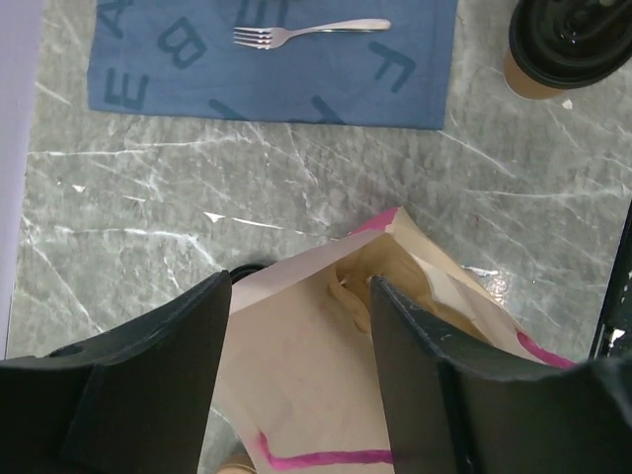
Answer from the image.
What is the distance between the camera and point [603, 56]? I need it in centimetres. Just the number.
26.8

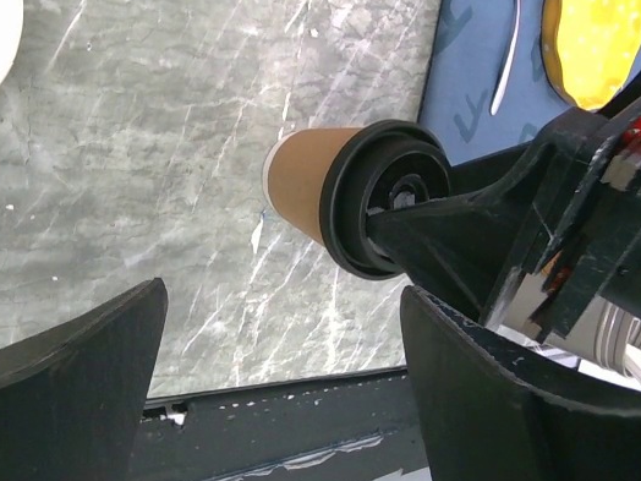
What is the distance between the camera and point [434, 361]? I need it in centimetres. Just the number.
11.4

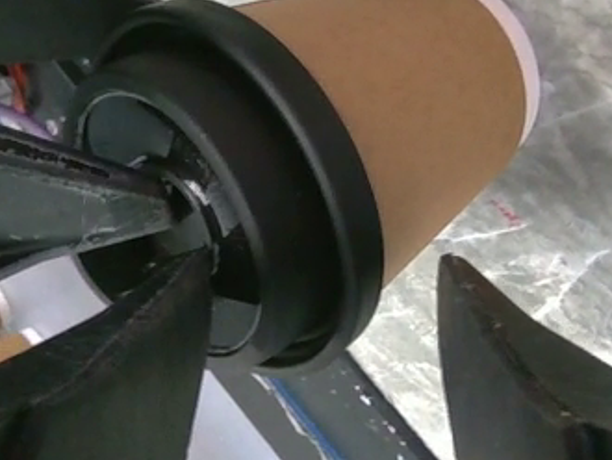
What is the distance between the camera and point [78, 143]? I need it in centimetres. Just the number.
16.6

